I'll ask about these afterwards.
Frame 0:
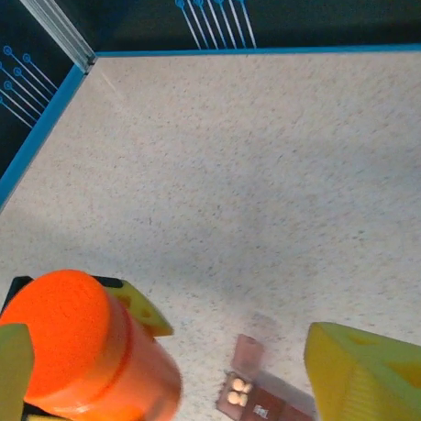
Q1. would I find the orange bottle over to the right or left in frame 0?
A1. left

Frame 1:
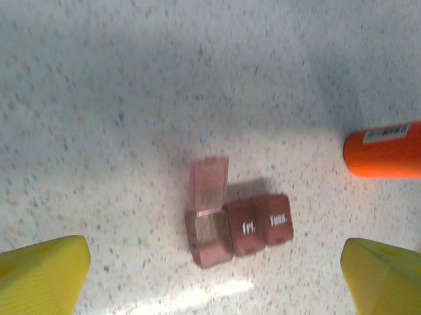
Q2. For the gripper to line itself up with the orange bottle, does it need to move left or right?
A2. right

